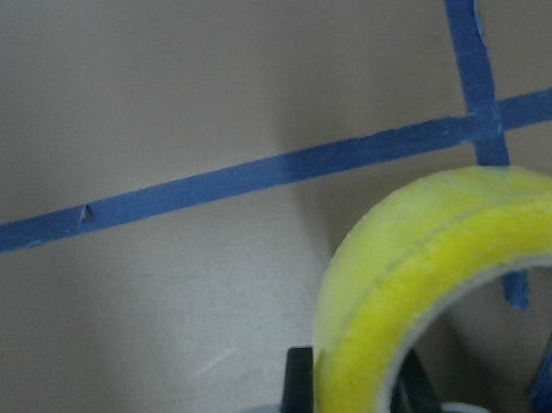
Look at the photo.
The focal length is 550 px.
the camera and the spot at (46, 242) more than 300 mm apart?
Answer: No.
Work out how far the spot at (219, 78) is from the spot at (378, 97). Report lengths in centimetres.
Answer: Around 5.2 cm, point to point.
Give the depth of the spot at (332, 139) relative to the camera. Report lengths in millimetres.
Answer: It's about 177 mm away.
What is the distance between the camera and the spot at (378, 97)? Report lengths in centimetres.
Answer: I'd estimate 17.3 cm.
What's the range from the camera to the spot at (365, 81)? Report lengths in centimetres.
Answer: The camera is 17.2 cm from the spot at (365, 81).
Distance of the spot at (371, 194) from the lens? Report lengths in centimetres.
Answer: The depth is 17.9 cm.
